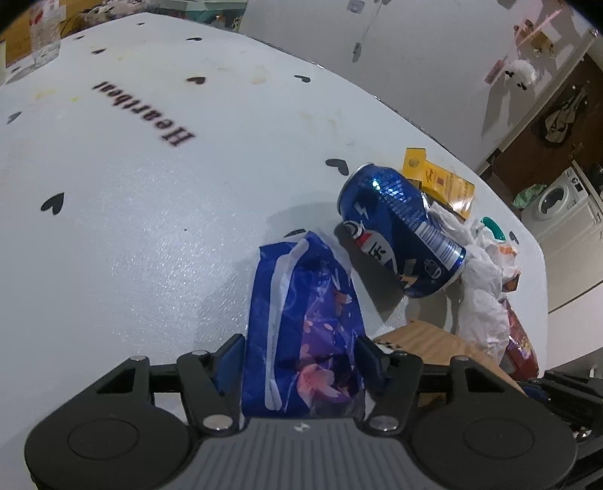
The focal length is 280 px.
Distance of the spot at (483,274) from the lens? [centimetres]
The camera is 20.2 centimeters from the spot at (483,274).
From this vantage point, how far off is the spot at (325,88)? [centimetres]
The spot at (325,88) sits about 38.3 centimeters away.
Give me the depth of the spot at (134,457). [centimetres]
It's roughly 4.3 centimeters from the lens.
